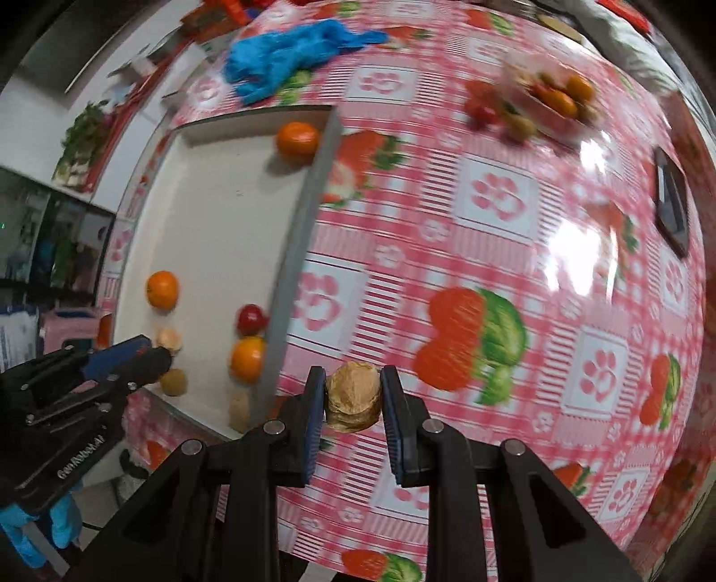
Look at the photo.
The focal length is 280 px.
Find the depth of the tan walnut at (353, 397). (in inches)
The depth is 3.9 in.
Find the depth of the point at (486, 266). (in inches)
The depth is 7.4 in.
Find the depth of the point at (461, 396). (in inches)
The depth is 7.2 in.
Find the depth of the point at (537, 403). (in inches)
The depth is 6.6 in.
